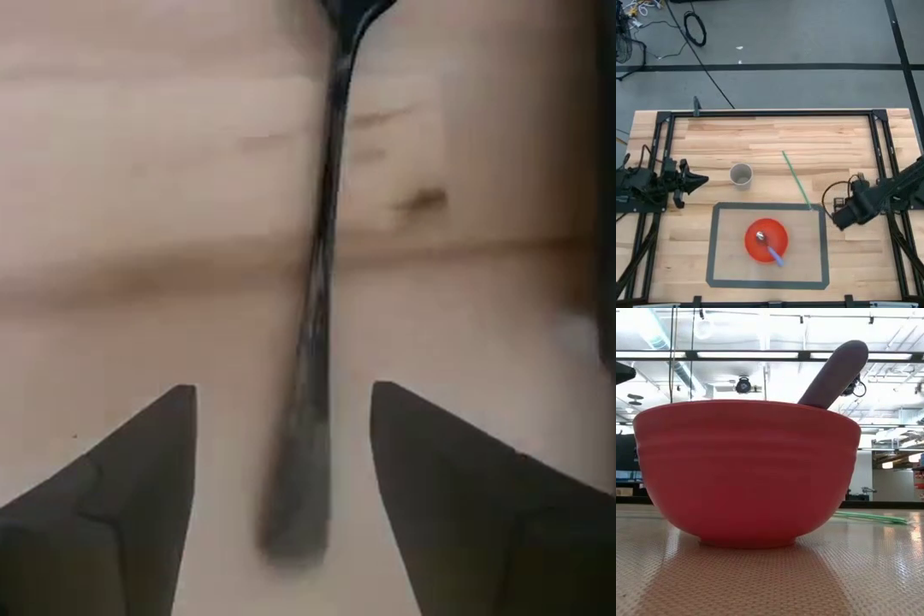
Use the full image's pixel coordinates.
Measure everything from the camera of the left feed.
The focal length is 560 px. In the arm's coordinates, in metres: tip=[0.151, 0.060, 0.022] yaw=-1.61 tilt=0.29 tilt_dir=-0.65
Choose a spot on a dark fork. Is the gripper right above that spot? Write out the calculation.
Dark fork: pixel (313, 343)
Going straight down, the gripper lands at: (254, 365)
Offset right in the picture ≈ 0.016 m
Offset up in the picture ≈ 0.006 m
Picture right, in the arm's axes = (cos(yaw), sin(yaw)) = (cos(-1.61), sin(-1.61)) = (-0.039, -0.999)
Picture up, in the arm's axes = (-sin(yaw), cos(yaw)) = (0.999, -0.039)
Move = offset right × picture right + offset up × picture up = 0.016 × (-0.039, -0.999) + 0.006 × (0.999, -0.039) = (0.005, -0.016) m
Goal = tip + move = (0.151, 0.060) + (0.005, -0.016) = (0.156, 0.044) m
Distance to move = √(0.005² + (-0.016)²) = 0.017 m
Lined up (within 0.02 m)? 0.017 < 0.02, so yes
